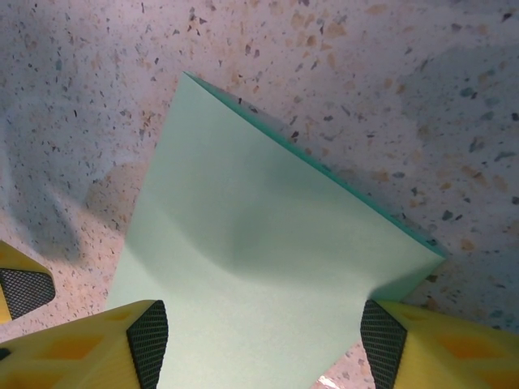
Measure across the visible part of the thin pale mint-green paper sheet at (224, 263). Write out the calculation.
True span ≈ 9.5 cm
Edges: (138, 198), (342, 353)
Apparent span = √((342 − 138)² + (353 − 198)²) = 256 px
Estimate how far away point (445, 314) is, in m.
0.082
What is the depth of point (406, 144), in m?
0.077
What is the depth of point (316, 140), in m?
0.088
